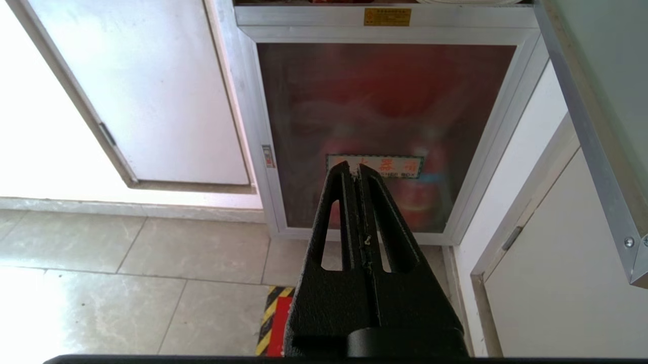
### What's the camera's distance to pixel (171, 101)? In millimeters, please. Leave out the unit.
1114

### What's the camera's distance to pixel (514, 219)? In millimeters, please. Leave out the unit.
847

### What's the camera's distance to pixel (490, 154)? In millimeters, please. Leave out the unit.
893

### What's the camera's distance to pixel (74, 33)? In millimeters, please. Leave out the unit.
963

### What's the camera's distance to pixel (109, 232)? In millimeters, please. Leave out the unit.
1470

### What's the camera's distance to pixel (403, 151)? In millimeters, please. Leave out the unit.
923

